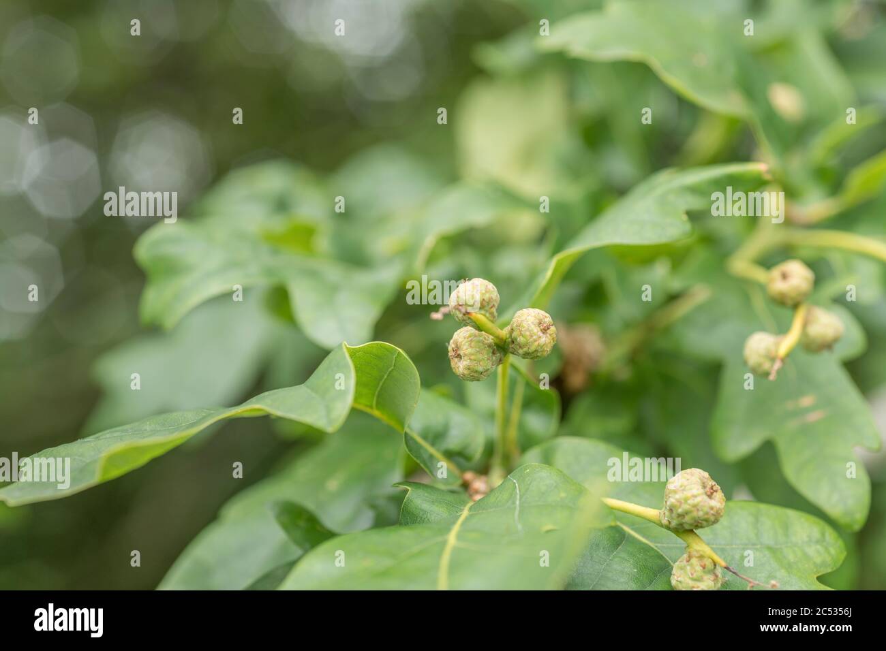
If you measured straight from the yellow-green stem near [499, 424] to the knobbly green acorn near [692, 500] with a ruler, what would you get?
4.5 cm
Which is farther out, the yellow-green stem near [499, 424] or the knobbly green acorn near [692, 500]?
The yellow-green stem
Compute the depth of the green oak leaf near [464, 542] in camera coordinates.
15.4 cm
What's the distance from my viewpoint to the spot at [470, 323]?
17.0 cm
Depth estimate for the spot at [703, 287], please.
23.6 cm
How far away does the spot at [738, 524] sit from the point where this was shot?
17.8 cm
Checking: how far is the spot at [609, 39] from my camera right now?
22.3 cm
